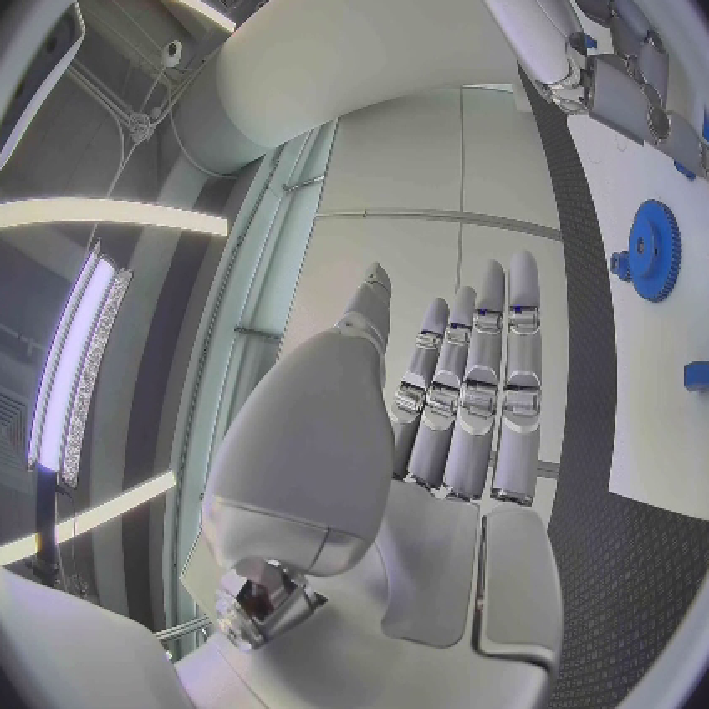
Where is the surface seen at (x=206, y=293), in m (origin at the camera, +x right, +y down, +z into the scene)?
(-1.125, -0.365, 1.501)

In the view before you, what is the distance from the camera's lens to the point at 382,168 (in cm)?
115.8

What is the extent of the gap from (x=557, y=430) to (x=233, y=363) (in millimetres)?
2232

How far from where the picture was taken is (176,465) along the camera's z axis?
1.40 m

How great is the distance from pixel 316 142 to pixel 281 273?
1.27 metres

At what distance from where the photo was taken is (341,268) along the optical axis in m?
1.17

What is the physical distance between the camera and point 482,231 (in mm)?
872

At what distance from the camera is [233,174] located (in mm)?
1683

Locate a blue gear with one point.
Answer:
(647, 249)

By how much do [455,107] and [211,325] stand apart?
2169 millimetres

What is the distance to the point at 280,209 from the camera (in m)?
2.03

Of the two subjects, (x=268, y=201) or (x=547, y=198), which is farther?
(x=268, y=201)

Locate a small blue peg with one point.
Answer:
(703, 375)

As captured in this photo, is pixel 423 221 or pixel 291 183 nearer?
pixel 423 221

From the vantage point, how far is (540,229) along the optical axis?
2.456 ft

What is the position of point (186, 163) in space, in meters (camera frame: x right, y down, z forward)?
(-1.365, -1.220, 1.295)

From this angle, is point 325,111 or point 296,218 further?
point 296,218

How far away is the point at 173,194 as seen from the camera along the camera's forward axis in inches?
50.65

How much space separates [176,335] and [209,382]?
1.373 ft
